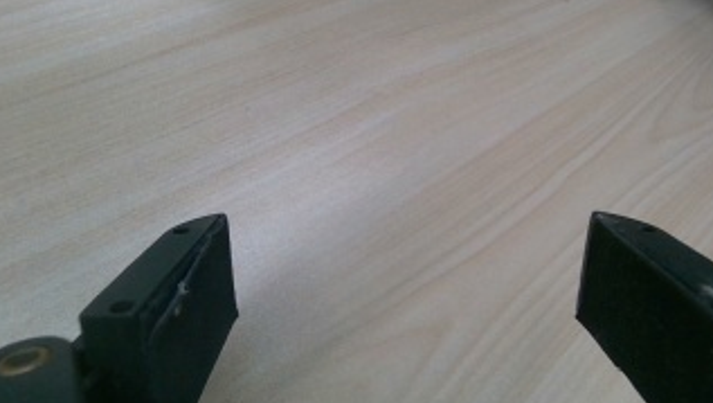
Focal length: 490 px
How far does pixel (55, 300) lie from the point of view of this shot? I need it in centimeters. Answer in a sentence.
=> The range from the camera to pixel (55, 300) is 11.8 centimeters.
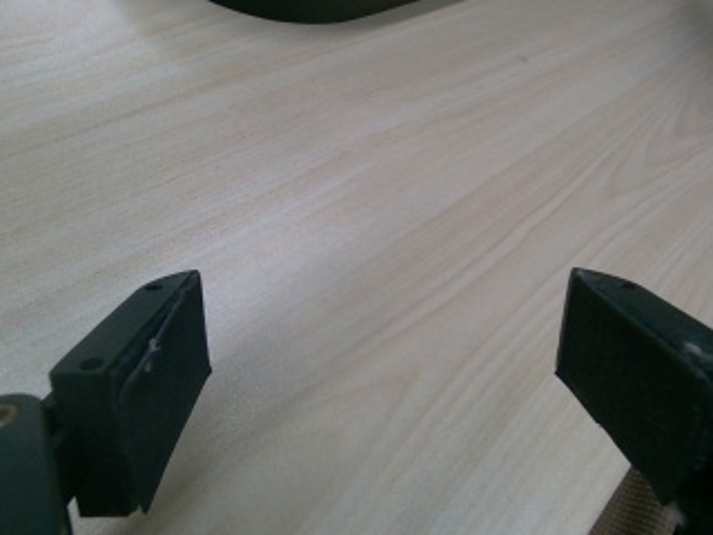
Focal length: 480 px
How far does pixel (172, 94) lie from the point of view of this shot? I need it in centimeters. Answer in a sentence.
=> The range from the camera to pixel (172, 94) is 16.3 centimeters.
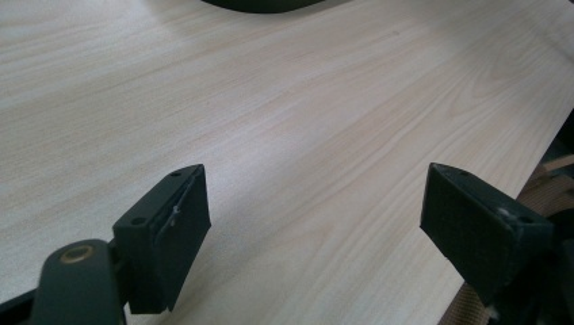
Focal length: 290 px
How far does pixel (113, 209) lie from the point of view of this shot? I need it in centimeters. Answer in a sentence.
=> The range from the camera to pixel (113, 209) is 12.3 centimeters.
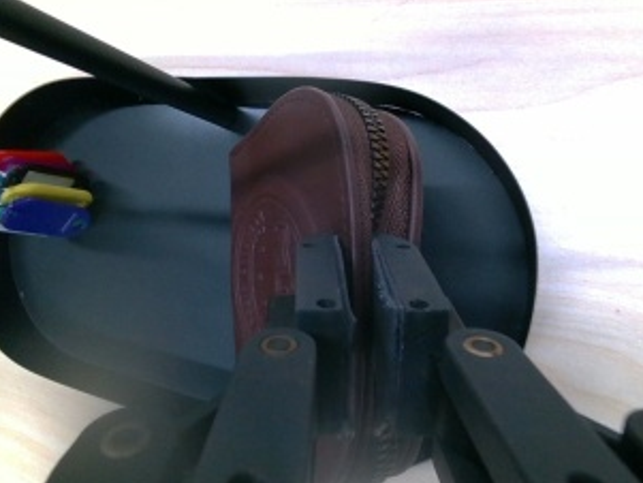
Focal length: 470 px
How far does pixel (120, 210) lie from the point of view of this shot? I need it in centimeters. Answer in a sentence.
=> The range from the camera to pixel (120, 210) is 25.1 centimeters.
